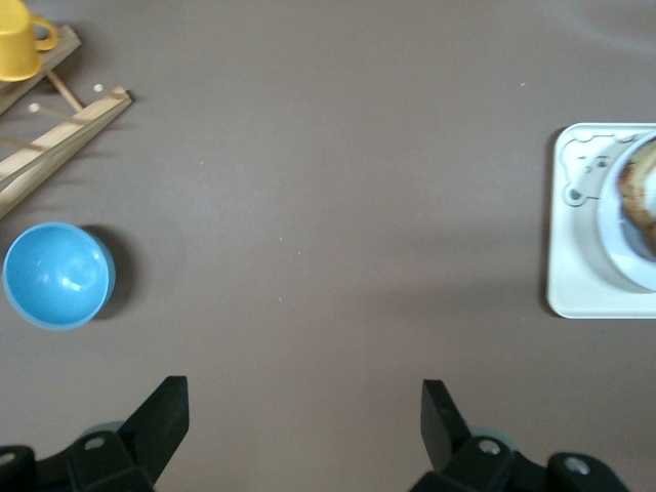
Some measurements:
Query: Depth estimate for the point at <242, 301>, please. [inches]
Result: 22.0 inches.
Query: Depth estimate for the point at <27, 27>, please. [inches]
Result: 17.2 inches.
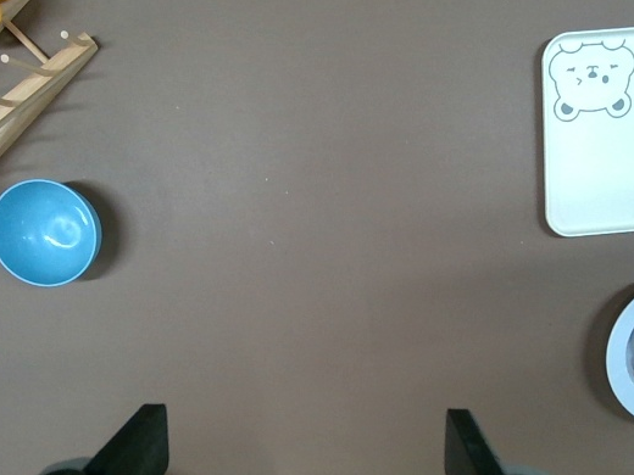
Query: Depth estimate for the point at <401, 95>, please. [inches]
Result: 24.7 inches.
Query: Depth estimate for the point at <50, 208>, please. [inches]
Result: 24.9 inches.
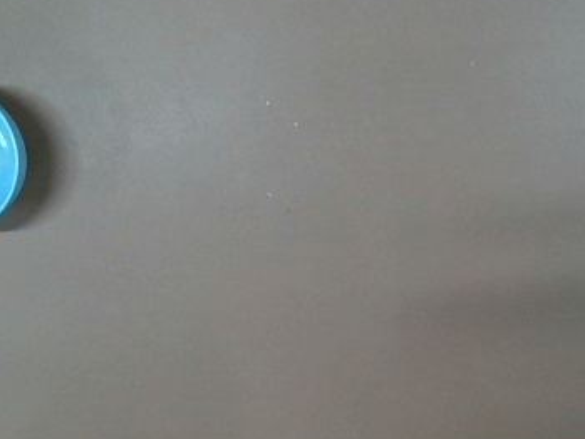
Query: Depth estimate for the point at <297, 218>, please. [inches]
Result: 24.7 inches.
Query: Depth estimate for the point at <575, 151>, please. [inches]
Result: 23.7 inches.
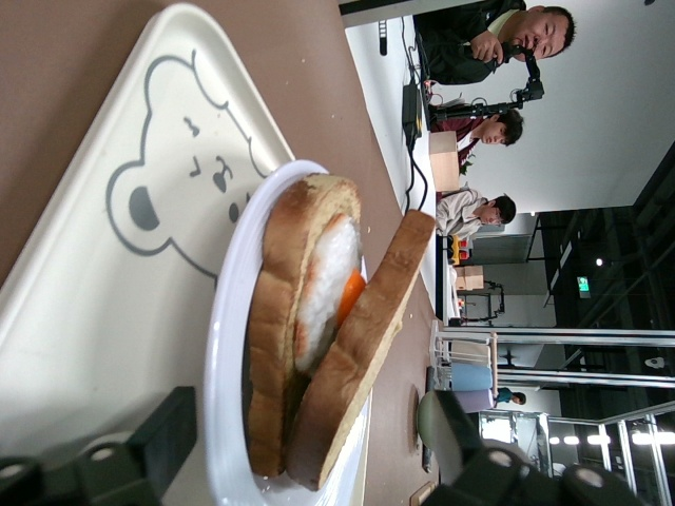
Query: Depth estimate for the point at <419, 261>, please. [inches]
Result: 8.6 inches.
Query: Depth estimate for the point at <186, 441>, please. [inches]
Result: 5.6 inches.
